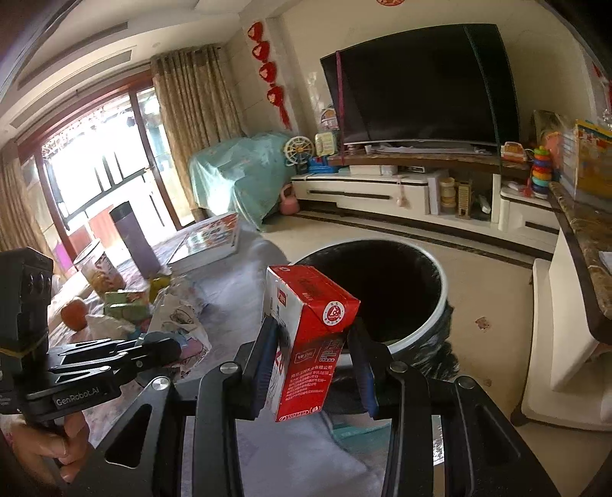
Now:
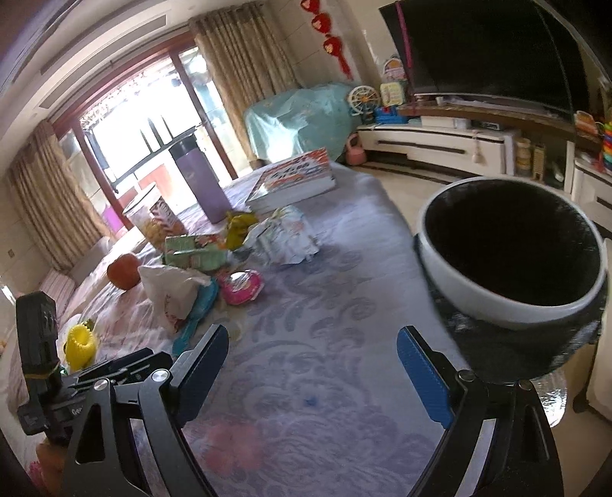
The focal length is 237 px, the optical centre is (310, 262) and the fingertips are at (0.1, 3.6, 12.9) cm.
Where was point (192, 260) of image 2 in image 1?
[124, 312]
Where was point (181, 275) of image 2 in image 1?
[114, 323]
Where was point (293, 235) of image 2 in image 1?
[183, 299]
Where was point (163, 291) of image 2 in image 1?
[102, 335]
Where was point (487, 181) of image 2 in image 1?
[351, 243]
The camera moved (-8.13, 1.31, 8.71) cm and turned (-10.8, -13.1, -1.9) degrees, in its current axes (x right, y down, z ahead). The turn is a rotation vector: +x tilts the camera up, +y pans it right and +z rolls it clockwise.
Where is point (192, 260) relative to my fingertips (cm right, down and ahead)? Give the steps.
Same point in image 1: (124, 312)
Lens distortion: too large to triangulate
Depth ≈ 27.7 cm
Right of the camera ≈ -15.1 cm
Down from the camera ≈ -0.3 cm
Offset = (right, down, depth) - fingertips = (-15.1, -0.3, 27.7) - (0.1, 3.6, 12.9) = (-15.2, -3.9, 14.8) cm
Would closing now pinch that exact spot? no
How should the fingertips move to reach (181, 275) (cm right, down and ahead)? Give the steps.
Same point in image 1: (114, 323)
Lens distortion: too large to triangulate
Depth ≈ 22.9 cm
Right of the camera ≈ -14.0 cm
Down from the camera ≈ 1.4 cm
Offset = (right, down, depth) - fingertips = (-14.0, 1.4, 22.9) - (0.1, 3.6, 12.9) = (-14.1, -2.2, 10.0) cm
Would closing now pinch that exact spot? no
